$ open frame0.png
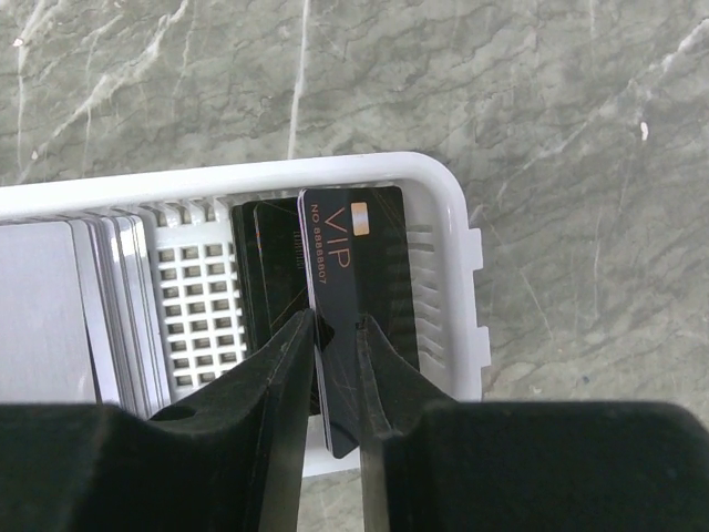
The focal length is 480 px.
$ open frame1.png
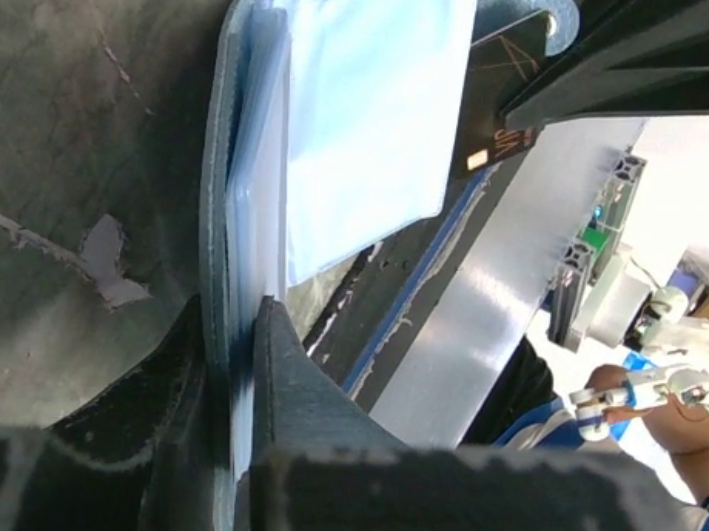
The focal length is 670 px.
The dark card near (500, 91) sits 9.7 inches from the camera.
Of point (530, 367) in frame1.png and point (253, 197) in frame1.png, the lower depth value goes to point (253, 197) in frame1.png.
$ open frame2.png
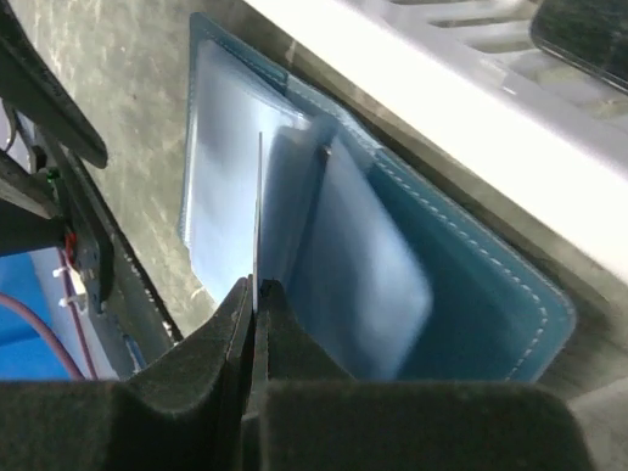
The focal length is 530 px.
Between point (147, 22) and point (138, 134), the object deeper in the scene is point (138, 134).
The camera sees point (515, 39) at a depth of 3.3 inches.
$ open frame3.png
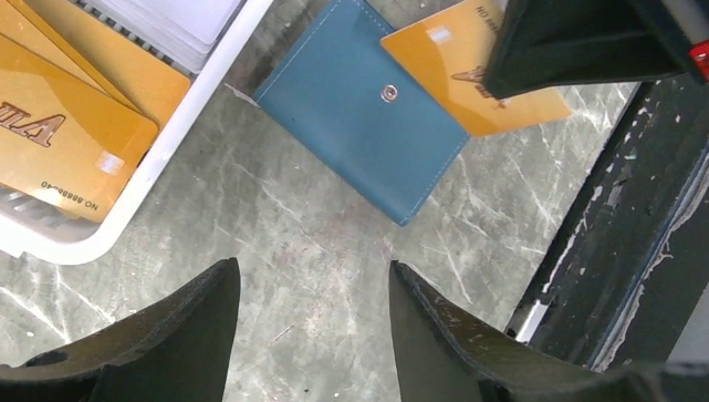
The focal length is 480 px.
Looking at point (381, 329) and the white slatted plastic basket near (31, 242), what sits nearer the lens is the white slatted plastic basket near (31, 242).
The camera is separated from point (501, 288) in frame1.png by 21.5 inches.
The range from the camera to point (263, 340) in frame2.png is 3.8 inches.
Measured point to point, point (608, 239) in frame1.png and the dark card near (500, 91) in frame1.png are 27.7 inches apart.
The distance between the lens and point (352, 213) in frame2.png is 5.4 inches.
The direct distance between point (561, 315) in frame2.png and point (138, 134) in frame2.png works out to 9.5 inches.
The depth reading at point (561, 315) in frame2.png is 4.1 inches.
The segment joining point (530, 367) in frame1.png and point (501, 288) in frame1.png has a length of 28.1 inches.
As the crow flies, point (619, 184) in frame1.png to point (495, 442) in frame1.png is 17.1 inches.
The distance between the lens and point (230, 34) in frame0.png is 7.5 inches.
